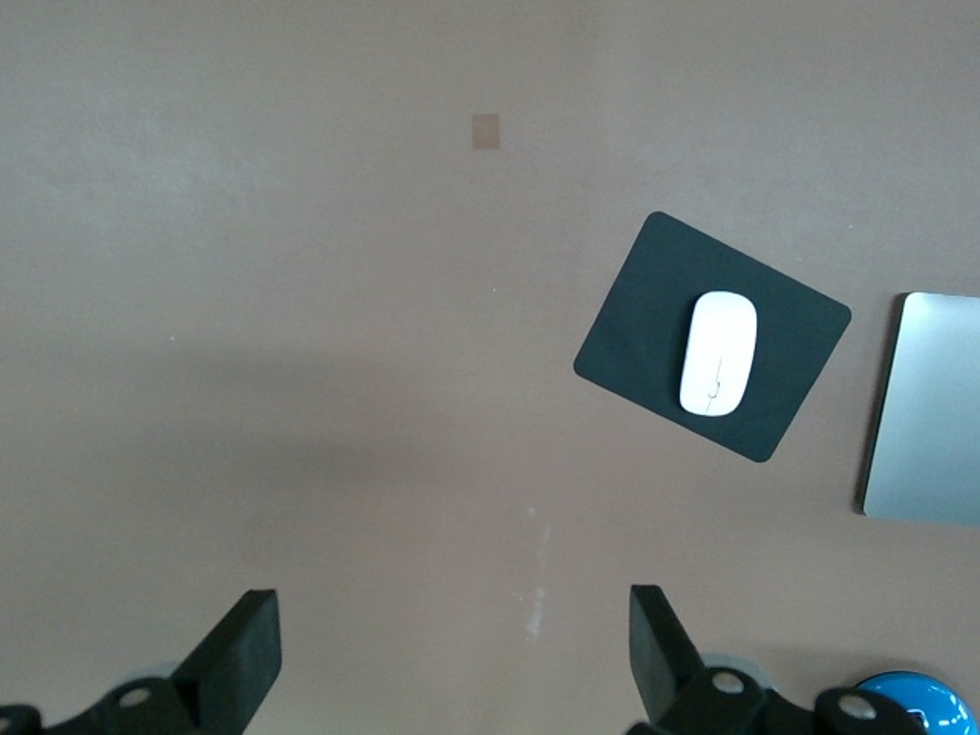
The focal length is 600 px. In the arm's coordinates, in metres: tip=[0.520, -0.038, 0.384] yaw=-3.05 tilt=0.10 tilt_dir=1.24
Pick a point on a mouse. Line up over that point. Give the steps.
Mouse: at (720, 356)
Where the gripper would land: (501, 364)
Offset right in the picture ≈ 0.196 m
Offset up in the picture ≈ 0.008 m
Picture right, in the arm's axes = (cos(yaw), sin(yaw)) = (cos(-3.05), sin(-3.05)) = (-0.996, -0.091)
Picture up, in the arm's axes = (-sin(yaw), cos(yaw)) = (0.091, -0.996)
Move = offset right × picture right + offset up × picture up = 0.196 × (-0.996, -0.091) + 0.008 × (0.091, -0.996) = (-0.194, -0.026) m
Target = tip + move = (0.520, -0.038) + (-0.194, -0.026) = (0.326, -0.064) m
Length of the move = √((-0.194)² + (-0.026)²) = 0.196 m
Lined up to begin with (within 0.02 m)? 0.196 ≥ 0.02, so no
